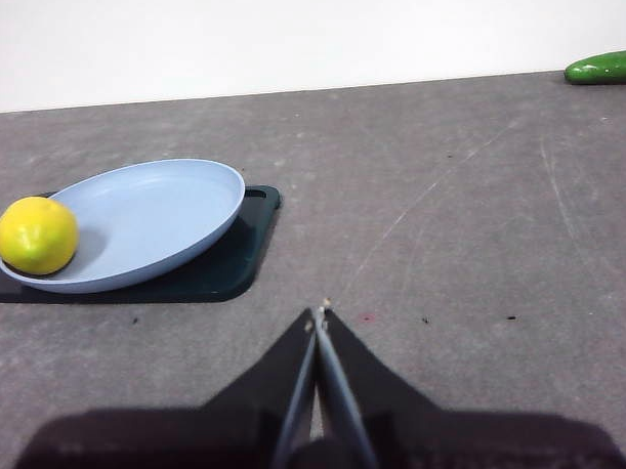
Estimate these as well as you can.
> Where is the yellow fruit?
It is on the left side of the light blue plate.
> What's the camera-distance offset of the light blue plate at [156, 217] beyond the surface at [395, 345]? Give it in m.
0.14
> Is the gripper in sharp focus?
No, it's blurry
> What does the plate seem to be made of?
It seems to be made of smooth plastic.
